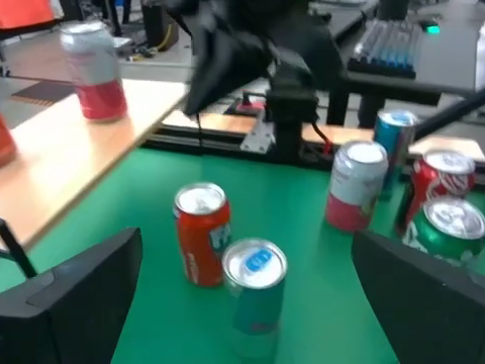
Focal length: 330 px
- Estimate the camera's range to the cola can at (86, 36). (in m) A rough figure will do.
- Around 0.42 metres.
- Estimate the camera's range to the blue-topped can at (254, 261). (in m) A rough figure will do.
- Around 0.28 metres.
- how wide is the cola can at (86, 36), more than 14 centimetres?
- No.
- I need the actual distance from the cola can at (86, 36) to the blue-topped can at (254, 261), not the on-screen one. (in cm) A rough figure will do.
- Around 35 centimetres.
